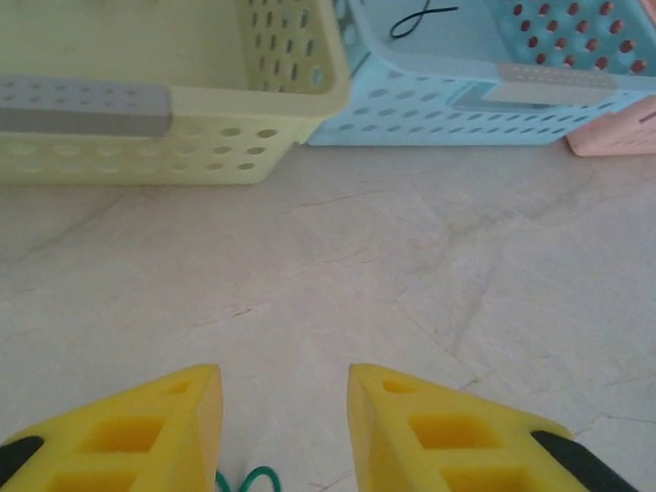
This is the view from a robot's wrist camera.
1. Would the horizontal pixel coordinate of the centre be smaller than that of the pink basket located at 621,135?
Yes.
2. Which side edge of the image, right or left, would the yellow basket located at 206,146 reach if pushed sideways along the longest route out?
Right.
